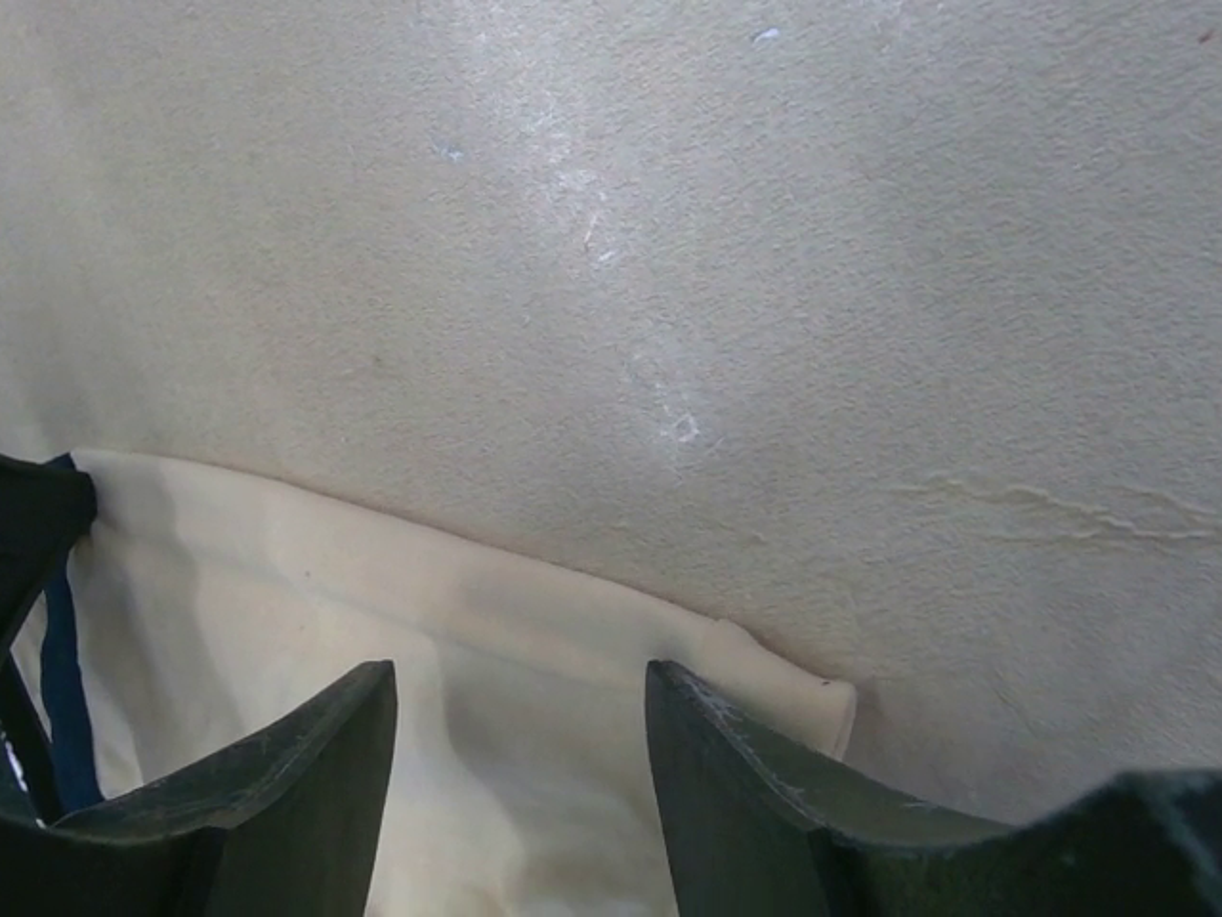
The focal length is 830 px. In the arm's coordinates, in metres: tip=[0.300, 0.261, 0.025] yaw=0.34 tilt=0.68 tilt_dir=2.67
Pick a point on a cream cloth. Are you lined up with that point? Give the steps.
Cream cloth: pixel (252, 583)
Spot straight below the gripper: (558, 635)
Offset right in the picture ≈ -0.088 m
Offset up in the picture ≈ -0.008 m (as if seen from straight overhead; perspective puts the point's pixel above the landing spot)
Picture right, in the arm's axes = (cos(yaw), sin(yaw)) = (cos(0.34), sin(0.34)) = (0.943, 0.333)
Picture up, in the arm's axes = (-sin(yaw), cos(yaw)) = (-0.333, 0.943)
Move = offset right × picture right + offset up × picture up = -0.088 × (0.943, 0.333) + (-0.008) × (-0.333, 0.943) = (-0.080, -0.037) m
New position = tip + move = (0.300, 0.261) + (-0.080, -0.037) = (0.220, 0.224) m
Distance to move = √((-0.080)² + (-0.037)²) = 0.088 m
Lined up (within 0.02 m)? 0.088 ≥ 0.02, so no
